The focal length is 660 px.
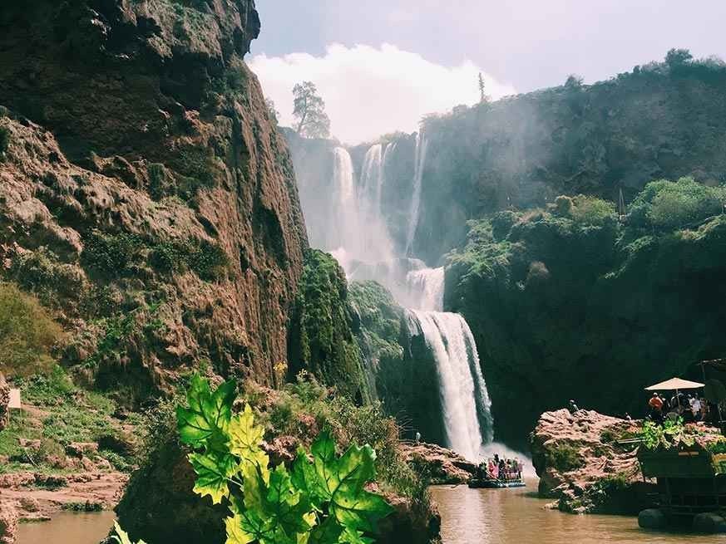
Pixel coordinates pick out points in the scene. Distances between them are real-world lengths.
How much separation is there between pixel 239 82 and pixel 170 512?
28328mm

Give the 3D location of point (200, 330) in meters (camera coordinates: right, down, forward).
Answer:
(-6.56, 2.34, 26.73)

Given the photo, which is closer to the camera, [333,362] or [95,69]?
[95,69]

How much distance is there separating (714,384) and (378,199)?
52.4 meters

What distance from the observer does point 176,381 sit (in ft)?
80.8

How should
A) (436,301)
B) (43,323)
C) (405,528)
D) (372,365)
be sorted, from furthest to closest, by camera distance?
(436,301)
(372,365)
(43,323)
(405,528)

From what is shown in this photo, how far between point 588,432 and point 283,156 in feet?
88.3

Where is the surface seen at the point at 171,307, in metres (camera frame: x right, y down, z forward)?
(-7.47, 1.40, 25.97)

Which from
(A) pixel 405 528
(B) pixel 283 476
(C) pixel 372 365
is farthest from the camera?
(C) pixel 372 365

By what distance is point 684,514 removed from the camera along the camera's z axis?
16.3 m

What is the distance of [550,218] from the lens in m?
51.6

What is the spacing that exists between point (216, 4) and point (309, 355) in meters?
19.5

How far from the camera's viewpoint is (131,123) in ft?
95.0

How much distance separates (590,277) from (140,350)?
3382 centimetres

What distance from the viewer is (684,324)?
43375mm

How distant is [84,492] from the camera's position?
666 inches

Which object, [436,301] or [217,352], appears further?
[436,301]

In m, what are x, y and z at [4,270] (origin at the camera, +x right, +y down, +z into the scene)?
(-12.02, -0.06, 22.28)

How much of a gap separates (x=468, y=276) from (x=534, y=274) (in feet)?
16.0

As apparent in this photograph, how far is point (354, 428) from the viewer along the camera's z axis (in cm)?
1416

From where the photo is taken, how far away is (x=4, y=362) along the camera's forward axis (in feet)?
62.1

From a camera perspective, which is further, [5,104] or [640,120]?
[640,120]

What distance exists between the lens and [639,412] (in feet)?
145
